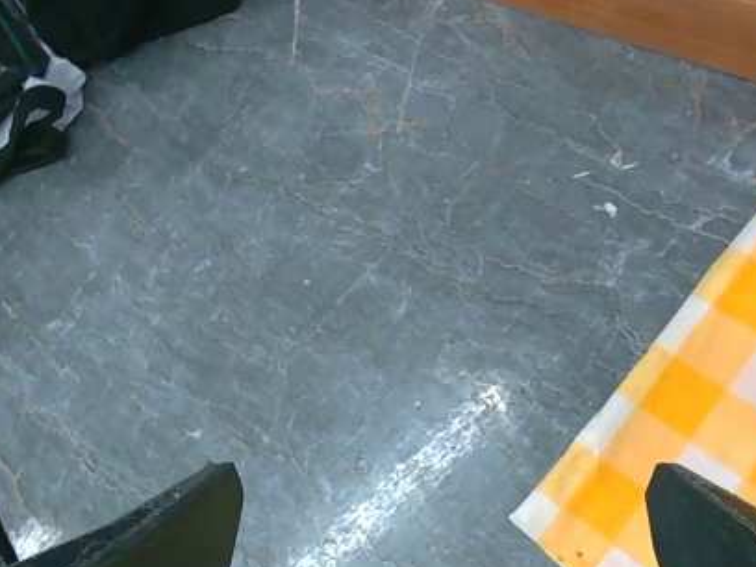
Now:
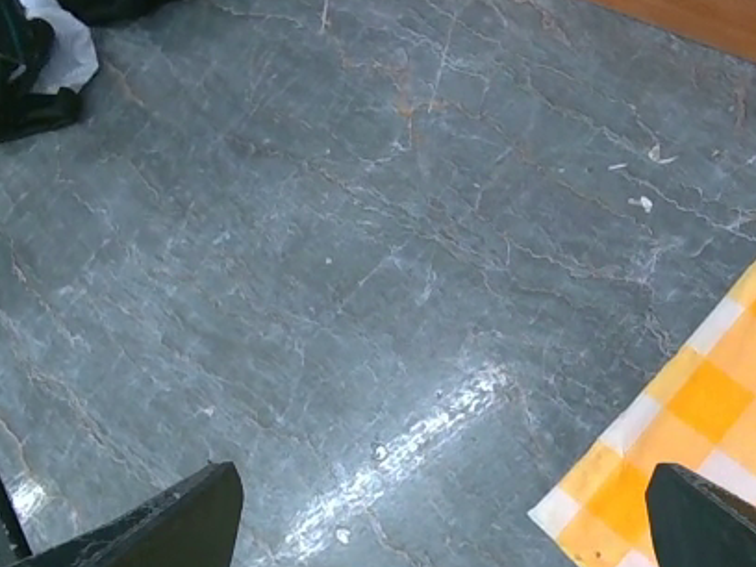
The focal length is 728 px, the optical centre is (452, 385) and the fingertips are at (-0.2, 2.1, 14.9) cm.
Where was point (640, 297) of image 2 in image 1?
[609, 300]
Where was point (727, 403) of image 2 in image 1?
[698, 397]
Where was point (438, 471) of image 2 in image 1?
[420, 481]
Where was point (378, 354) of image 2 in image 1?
[358, 370]
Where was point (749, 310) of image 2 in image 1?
[715, 306]
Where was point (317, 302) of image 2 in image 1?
[297, 323]
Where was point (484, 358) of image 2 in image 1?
[461, 368]
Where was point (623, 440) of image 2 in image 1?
[598, 439]
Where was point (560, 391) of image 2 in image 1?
[536, 396]
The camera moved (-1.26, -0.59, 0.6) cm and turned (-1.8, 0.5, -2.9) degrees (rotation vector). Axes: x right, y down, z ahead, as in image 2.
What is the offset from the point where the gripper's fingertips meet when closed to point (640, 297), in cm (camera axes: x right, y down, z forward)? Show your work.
Match in image 1: (609, 300)
Lens distortion: small
Corrected for the turn = (609, 300) rotated by (1.8, -0.5, 2.9) degrees = (608, 285)
Shift in x = 608 - 640 = -32 px
Pixels from centre = 608 - 452 = 156 px
Depth = (focal length × move right - pixels from centre × move ahead) / shift = (728 × (-1.26) - 156 × 0.6) / (-32) = (-917.28 - 93.6) / (-32) = -1010.88 / (-32) = 31.6 cm
Right of the camera = (x - centre x) × depth / focal length = (640 - 452) × 31.6 / 728 = 8.2 cm
Down from the camera = (y - centre y) × depth / focal length = (297 - 385) × 31.6 / 728 = -3.8 cm
From the fingertips = (right, down, depth) - fingertips = (8.2, -3.8, 31.6) - (-0.2, 2.1, 14.9) = (8.4, -5.9, 16.7) cm
Between the fingers? no
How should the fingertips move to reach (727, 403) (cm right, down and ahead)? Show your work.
Match in image 1: (698, 397)
Lens distortion: small
Corrected for the turn = (698, 397) rotated by (1.8, -0.5, 2.9) degrees = (691, 386)
Shift in x = 691 - 727 = -36 px
Pixels from centre = 691 - 452 = 239 px
Depth = (focal length × move right - pixels from centre × move ahead) / shift = (728 × (-1.26) - 239 × 0.6) / (-36) = (-917.28 - 143.4) / (-36) = -1060.68 / (-36) = 29.5 cm
Right of the camera = (x - centre x) × depth / focal length = (727 - 452) × 29.5 / 728 = 11.1 cm
Down from the camera = (y - centre y) × depth / focal length = (403 - 385) × 29.5 / 728 = 0.7 cm
From the fingertips = (right, down, depth) - fingertips = (11.1, 0.7, 29.5) - (-0.2, 2.1, 14.9) = (11.3, -1.4, 14.6) cm
Between the fingers? no
